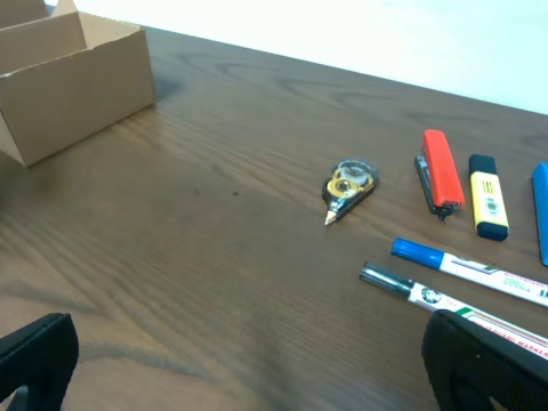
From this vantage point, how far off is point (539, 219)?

Depth: 35.2 centimetres.

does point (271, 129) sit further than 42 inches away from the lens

No.

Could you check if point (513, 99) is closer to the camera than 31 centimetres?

No.

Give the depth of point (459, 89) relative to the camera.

The depth is 56.8 centimetres.

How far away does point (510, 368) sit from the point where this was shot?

It's roughly 7.0 centimetres from the lens.

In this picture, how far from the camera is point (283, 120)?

Its depth is about 48.3 centimetres.

